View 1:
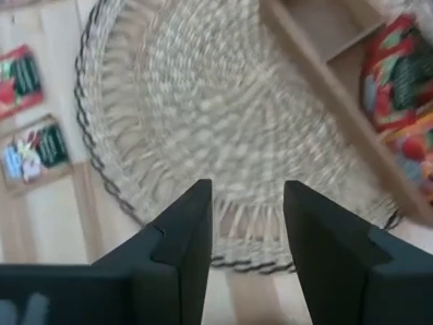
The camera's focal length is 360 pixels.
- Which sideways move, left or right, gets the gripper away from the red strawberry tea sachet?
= right
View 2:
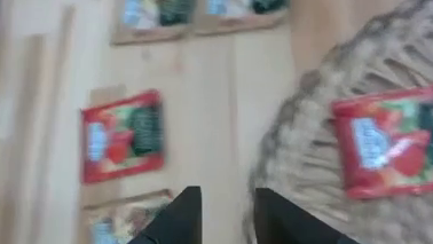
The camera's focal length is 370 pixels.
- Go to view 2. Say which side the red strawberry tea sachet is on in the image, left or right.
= right
